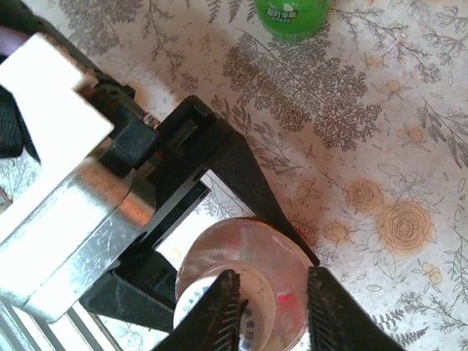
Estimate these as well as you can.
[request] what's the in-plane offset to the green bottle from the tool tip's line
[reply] Right by 1.5 cm and up by 7.9 cm.
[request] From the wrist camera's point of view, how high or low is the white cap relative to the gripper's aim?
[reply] Down by 0.7 cm.
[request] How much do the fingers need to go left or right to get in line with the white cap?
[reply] Left by 0.6 cm.
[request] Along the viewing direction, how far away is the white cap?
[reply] Approximately 9.6 cm.
